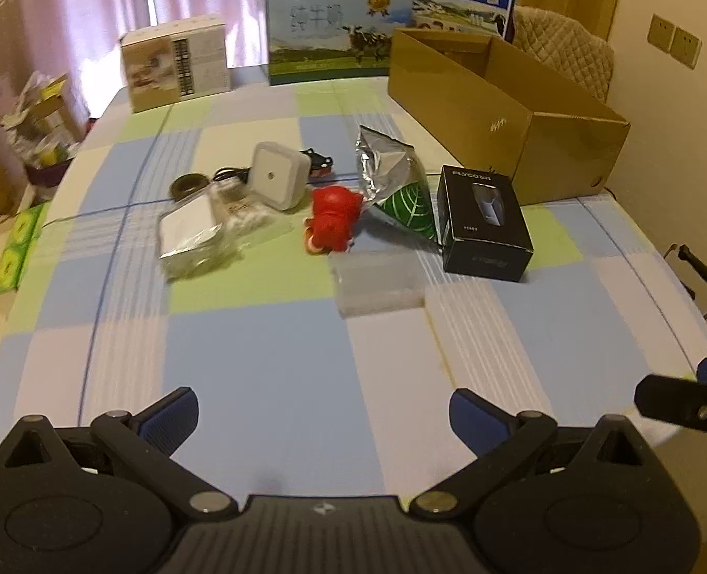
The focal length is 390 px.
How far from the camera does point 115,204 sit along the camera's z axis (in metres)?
0.40

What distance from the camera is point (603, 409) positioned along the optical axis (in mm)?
270

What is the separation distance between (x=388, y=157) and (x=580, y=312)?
26.4cm

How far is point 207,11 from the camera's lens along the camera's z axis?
116.9 cm

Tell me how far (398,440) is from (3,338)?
1.244ft

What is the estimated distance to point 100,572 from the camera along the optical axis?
3.4 centimetres

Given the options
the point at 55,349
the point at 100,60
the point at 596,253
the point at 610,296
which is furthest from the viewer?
the point at 100,60

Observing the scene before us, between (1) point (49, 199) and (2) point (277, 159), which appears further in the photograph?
(1) point (49, 199)

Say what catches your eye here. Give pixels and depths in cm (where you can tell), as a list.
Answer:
- black shaver box [483, 222]: 34.3 cm
- open cardboard box [507, 118]: 37.7 cm
- white card [198, 235]: 32.1 cm
- checked tablecloth [258, 362]: 28.2 cm
- smaller printed box [178, 69]: 53.0 cm
- clear plastic case [380, 284]

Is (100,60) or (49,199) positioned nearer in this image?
(49,199)

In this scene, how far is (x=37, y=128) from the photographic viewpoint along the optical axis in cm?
78.8

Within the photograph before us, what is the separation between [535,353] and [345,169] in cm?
30.3

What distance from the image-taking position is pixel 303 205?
16.25 inches

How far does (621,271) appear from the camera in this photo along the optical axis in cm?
38.6

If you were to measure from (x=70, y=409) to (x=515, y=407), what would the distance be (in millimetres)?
350

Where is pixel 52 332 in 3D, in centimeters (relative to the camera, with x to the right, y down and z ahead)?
(-27.5, 4.0, 27.5)

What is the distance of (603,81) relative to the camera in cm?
81.7

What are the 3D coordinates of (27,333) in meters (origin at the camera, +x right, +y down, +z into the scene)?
(-0.309, 0.042, 0.271)
